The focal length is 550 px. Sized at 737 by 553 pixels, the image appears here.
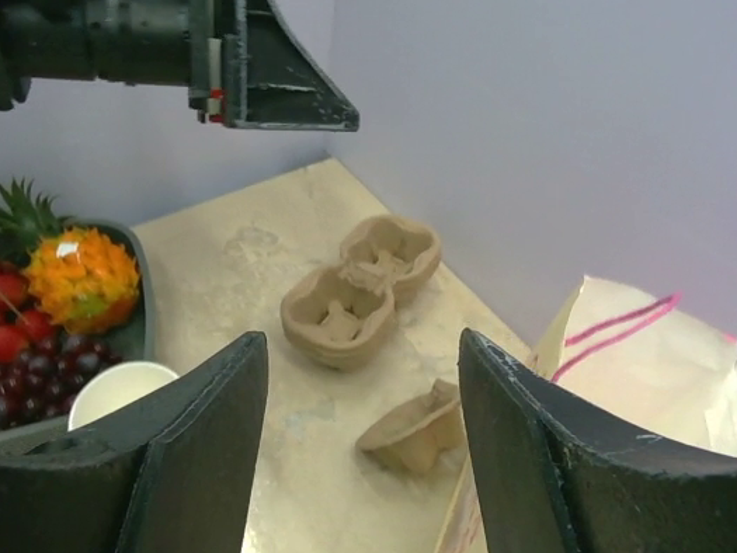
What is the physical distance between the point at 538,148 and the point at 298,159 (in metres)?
0.422

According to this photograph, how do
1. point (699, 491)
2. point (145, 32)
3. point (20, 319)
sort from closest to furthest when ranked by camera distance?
point (699, 491)
point (145, 32)
point (20, 319)

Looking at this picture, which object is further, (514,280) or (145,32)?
(514,280)

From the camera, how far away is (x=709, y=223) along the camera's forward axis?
435 mm

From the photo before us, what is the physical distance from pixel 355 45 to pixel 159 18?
1.460 ft

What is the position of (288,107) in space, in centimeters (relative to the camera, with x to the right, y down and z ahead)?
(-4.8, -10.1, 32.9)

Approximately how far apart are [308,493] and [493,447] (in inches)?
17.67

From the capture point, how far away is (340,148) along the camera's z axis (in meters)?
0.834

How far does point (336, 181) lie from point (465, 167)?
0.239 m

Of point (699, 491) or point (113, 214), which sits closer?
point (699, 491)

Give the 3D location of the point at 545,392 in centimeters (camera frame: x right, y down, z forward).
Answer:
(3.1, 2.0, 9.8)

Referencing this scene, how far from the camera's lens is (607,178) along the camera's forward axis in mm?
495

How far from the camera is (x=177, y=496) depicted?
78mm

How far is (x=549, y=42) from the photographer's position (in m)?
0.491

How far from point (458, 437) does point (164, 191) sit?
502mm

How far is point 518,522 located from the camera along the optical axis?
90mm

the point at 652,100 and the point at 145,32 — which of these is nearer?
the point at 145,32

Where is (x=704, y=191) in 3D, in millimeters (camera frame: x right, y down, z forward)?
(263, -67, 429)

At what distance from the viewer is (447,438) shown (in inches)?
19.93

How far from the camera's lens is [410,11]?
61.6 cm

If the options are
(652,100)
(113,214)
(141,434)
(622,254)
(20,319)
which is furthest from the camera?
(113,214)

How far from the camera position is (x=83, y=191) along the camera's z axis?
67.0 centimetres

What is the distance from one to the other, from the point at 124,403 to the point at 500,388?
0.374 m
